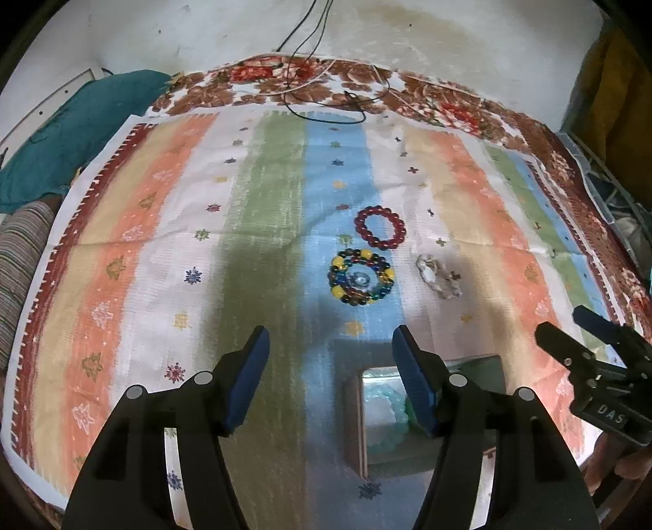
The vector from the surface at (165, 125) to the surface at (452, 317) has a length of 0.73 metres.
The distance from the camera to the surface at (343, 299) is 0.28 metres.
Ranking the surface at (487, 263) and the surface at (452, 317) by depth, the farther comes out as the surface at (487, 263).
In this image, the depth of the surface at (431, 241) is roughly 0.34 metres.
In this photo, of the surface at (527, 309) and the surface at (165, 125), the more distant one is the surface at (165, 125).
